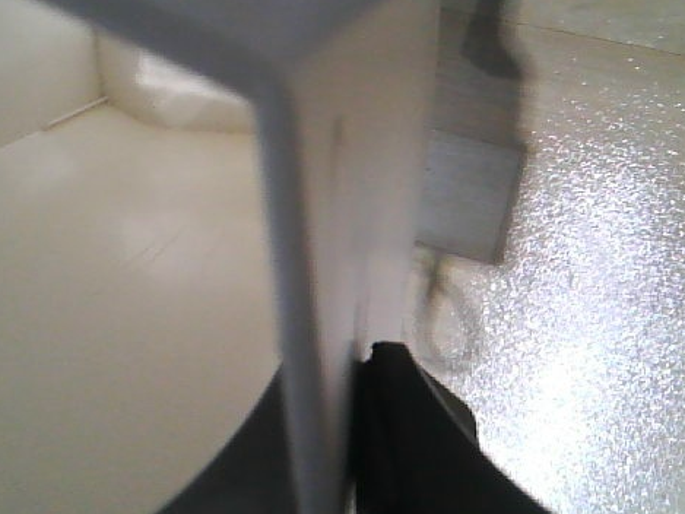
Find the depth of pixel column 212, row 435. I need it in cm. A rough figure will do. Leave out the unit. 27
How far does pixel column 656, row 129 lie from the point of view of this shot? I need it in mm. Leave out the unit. 721
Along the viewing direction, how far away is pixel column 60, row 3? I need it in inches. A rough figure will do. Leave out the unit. 3
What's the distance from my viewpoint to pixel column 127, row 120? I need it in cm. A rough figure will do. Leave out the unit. 54
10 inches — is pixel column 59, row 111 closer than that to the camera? No.
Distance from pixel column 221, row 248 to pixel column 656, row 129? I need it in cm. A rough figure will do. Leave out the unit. 52
